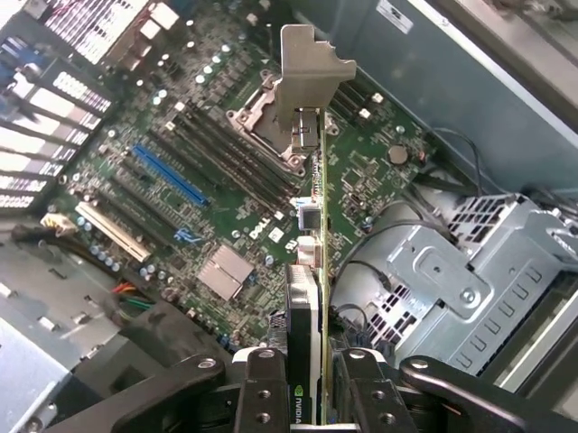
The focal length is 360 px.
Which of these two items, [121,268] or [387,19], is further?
[121,268]

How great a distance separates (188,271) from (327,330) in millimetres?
271

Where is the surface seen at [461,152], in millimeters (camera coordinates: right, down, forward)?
(177, -70, 361)

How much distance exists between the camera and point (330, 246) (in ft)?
1.232

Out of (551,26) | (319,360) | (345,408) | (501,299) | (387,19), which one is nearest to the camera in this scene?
(345,408)

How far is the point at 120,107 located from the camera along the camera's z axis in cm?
36.6

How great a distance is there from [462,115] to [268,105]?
7.27 inches

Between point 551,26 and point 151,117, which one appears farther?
point 551,26

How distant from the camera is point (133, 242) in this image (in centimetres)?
36.1

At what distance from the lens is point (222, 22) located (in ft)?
1.200

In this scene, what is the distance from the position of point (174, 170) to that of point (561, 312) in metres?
0.346

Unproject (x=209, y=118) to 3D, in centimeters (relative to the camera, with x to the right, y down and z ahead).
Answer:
(-8.0, -10.5, 36.4)

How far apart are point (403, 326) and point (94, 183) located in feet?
1.102

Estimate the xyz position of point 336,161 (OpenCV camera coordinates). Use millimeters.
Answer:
(50, -62, 373)

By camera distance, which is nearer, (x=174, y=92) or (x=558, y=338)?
(x=558, y=338)

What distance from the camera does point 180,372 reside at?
0.095 meters

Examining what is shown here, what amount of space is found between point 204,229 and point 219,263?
0.039 m

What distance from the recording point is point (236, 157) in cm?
36.6

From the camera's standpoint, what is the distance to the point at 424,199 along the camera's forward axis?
39.1 cm

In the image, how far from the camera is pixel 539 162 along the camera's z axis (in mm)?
292

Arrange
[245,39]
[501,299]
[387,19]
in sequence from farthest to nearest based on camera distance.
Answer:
[245,39], [501,299], [387,19]

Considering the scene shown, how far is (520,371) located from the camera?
0.234m

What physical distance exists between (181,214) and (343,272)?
18.3 cm
